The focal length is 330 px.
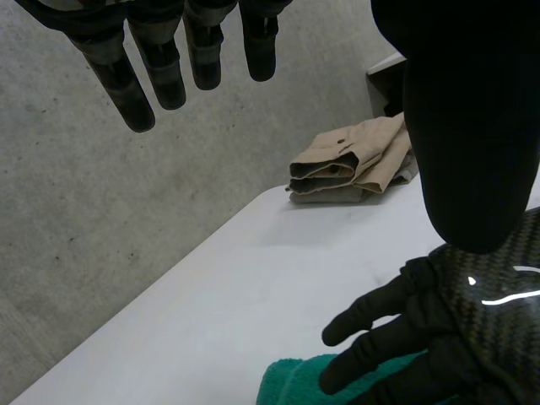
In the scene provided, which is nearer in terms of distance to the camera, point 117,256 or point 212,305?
point 212,305

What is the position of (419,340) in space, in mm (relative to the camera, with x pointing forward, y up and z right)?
(165, -68, 75)

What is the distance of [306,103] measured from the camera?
1.210 m

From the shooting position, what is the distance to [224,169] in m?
0.893

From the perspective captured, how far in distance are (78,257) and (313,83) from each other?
39.45 inches

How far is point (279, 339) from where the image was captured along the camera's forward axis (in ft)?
1.205

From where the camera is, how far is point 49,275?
572 mm

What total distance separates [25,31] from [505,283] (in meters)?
0.782

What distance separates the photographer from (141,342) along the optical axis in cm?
49.3

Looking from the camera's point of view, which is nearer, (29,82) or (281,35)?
(29,82)

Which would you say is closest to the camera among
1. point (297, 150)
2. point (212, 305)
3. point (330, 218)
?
point (212, 305)

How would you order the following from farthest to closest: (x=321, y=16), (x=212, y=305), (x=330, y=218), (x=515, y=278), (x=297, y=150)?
1. (x=321, y=16)
2. (x=297, y=150)
3. (x=330, y=218)
4. (x=212, y=305)
5. (x=515, y=278)

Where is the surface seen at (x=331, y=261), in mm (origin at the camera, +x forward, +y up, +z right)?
(466, -79, 85)

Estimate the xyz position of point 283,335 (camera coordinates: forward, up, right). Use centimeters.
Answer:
(37.2, -14.6, 1.5)

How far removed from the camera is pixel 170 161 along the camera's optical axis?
77.4cm

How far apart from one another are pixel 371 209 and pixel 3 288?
0.610 meters

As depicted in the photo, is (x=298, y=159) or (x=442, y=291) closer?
(x=442, y=291)

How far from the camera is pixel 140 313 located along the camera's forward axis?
59.5 cm

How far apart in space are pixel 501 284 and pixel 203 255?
62.5cm

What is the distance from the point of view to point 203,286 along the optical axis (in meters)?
0.574

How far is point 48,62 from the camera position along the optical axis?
609 mm

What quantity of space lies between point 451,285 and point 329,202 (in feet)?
1.627

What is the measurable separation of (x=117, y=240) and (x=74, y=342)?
0.196 m
